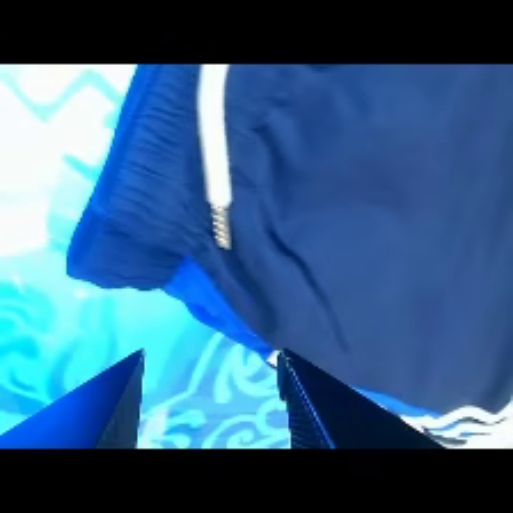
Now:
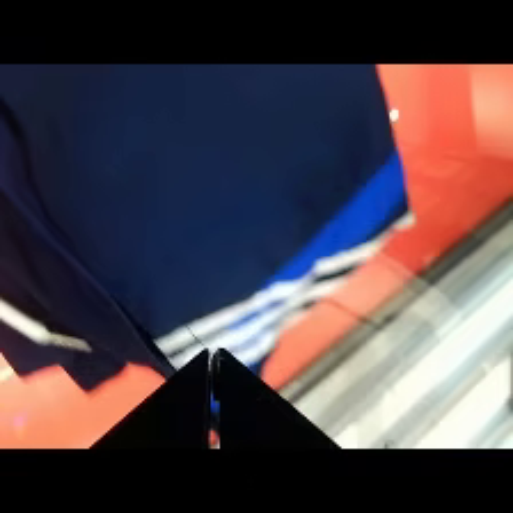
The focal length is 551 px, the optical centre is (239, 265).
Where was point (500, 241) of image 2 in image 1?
out of view
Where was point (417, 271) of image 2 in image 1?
out of view
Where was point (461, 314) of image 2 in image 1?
out of view
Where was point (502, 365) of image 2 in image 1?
out of view
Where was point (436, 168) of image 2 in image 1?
out of view
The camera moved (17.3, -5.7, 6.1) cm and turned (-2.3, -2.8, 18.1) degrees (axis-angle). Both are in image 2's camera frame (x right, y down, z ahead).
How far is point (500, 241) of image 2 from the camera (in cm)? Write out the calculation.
Same point in image 1: out of view, so can't triangulate
Depth by eye ≈ 51.1 cm
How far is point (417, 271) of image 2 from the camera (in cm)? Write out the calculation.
Same point in image 1: out of view, so can't triangulate
Depth by eye ≈ 46.2 cm
